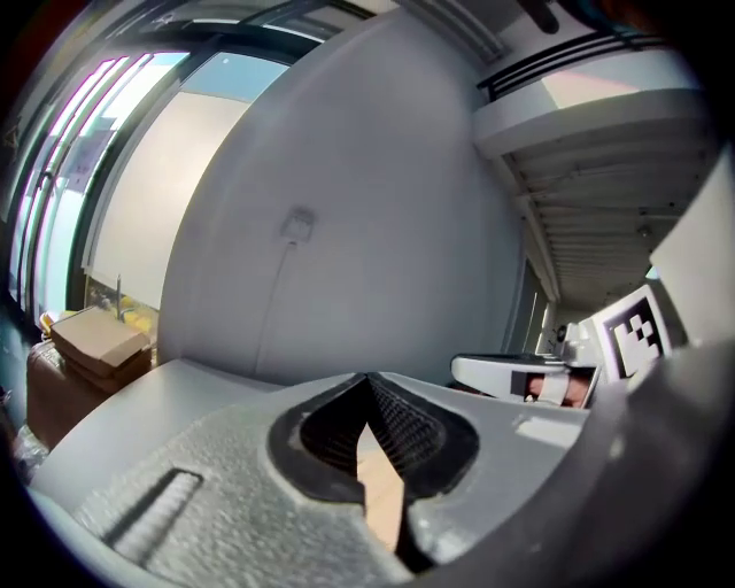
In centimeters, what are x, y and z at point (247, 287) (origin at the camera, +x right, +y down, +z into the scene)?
(-37.4, -0.7, 48.2)

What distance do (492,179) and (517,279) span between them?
3.272ft

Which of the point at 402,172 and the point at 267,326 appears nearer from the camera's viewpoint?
the point at 267,326

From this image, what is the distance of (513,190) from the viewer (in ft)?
3.731

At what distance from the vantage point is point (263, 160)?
1.465ft

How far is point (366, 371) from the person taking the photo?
68.6 centimetres

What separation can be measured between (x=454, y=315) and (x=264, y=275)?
3.116 ft

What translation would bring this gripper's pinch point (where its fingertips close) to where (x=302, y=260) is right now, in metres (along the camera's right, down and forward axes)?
(-0.222, -0.153, 0.444)

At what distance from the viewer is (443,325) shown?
2.928ft

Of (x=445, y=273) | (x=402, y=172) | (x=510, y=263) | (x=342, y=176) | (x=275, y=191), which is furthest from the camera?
(x=510, y=263)

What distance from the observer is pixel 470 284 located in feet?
3.214

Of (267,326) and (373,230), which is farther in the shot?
(373,230)

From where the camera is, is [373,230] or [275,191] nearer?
[275,191]

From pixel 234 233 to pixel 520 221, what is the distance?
7.637ft

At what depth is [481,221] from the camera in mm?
996

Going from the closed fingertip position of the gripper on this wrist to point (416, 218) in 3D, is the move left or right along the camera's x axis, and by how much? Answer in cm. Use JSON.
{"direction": "right", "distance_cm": 21.8}

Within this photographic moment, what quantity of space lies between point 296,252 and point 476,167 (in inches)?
51.40

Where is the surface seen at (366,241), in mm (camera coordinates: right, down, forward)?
(1, -185, 648)

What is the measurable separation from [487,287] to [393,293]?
842 millimetres

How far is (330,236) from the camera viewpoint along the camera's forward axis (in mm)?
586

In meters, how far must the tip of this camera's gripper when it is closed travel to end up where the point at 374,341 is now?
0.609

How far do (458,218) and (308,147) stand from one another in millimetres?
832

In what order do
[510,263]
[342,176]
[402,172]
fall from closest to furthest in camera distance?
[342,176] < [402,172] < [510,263]

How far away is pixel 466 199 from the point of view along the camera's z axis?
2.966ft

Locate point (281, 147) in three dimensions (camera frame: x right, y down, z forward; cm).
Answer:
(-29.4, -49.6, 46.4)

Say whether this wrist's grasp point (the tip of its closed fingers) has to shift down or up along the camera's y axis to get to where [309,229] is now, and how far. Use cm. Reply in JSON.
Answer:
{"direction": "up", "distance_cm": 25.0}

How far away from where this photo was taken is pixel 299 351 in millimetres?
564
